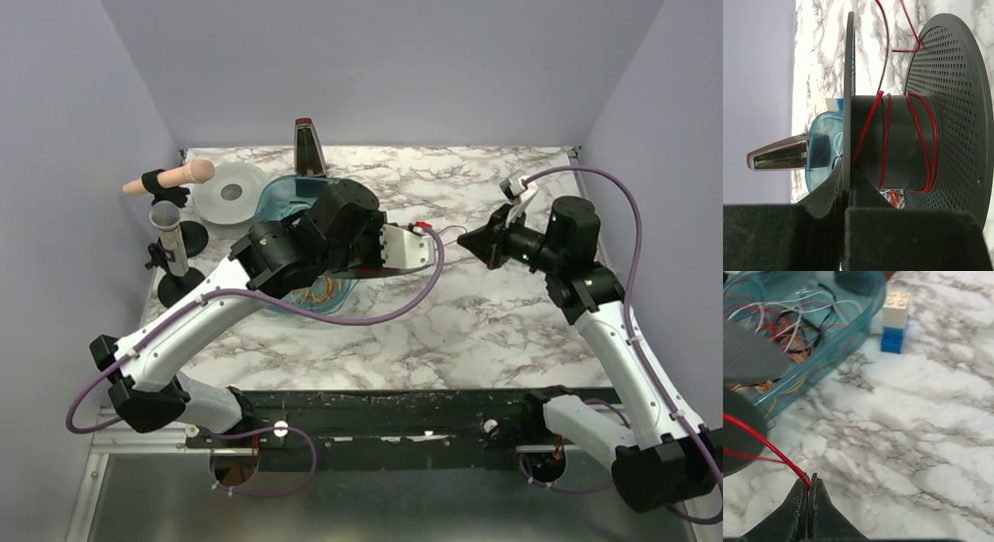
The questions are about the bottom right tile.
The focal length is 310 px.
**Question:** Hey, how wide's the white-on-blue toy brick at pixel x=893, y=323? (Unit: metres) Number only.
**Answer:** 0.035

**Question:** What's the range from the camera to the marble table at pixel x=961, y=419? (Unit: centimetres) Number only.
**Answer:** 41.9

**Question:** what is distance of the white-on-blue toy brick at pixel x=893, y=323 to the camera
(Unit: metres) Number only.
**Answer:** 0.448

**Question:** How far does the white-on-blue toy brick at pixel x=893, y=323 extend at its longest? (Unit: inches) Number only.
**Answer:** 3.5

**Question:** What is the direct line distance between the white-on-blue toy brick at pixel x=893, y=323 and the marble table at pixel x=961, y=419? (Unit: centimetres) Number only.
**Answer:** 17.2

